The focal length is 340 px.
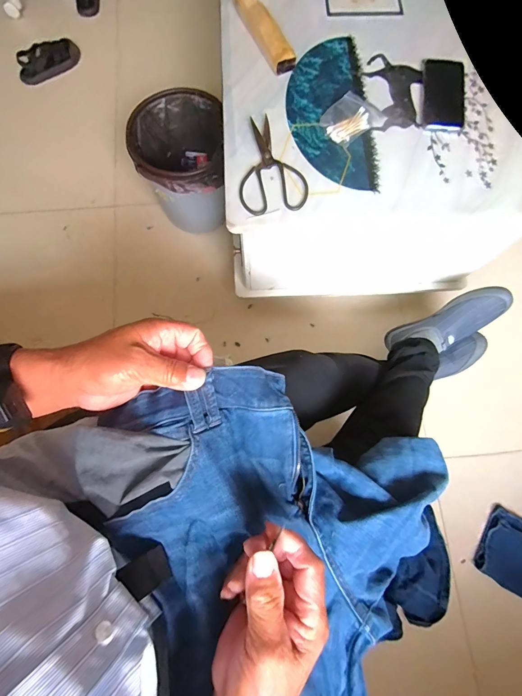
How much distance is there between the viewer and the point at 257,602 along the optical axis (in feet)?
0.85

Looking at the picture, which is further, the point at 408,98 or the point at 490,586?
the point at 490,586

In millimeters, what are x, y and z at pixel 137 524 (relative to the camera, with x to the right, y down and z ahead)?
(-122, 175, 335)

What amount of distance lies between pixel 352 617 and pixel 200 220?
3.082 feet

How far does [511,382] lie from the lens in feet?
3.50

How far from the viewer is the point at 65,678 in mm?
199

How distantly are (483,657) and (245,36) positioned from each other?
1806 millimetres

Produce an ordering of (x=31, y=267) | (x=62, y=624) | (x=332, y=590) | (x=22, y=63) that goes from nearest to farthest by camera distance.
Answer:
(x=62, y=624) → (x=332, y=590) → (x=31, y=267) → (x=22, y=63)

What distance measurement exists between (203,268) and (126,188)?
0.40 m

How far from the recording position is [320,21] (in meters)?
0.69

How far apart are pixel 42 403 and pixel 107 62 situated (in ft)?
4.63

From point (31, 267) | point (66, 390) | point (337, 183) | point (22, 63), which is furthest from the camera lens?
point (22, 63)

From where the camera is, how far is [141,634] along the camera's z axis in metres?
0.26

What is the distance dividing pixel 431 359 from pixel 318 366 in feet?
1.13

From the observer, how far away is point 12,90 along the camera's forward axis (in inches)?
44.82

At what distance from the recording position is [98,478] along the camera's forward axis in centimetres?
31.7

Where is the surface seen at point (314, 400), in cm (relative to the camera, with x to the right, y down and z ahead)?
(8.3, 8.2, 52.3)

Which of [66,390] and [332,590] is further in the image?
[332,590]

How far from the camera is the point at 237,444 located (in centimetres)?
35.8

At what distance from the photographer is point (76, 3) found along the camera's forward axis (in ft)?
3.89

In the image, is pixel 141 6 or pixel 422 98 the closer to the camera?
pixel 422 98

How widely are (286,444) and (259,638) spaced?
0.16 m

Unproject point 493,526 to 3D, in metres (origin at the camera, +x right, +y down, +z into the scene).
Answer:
(0.573, 0.441, 0.836)
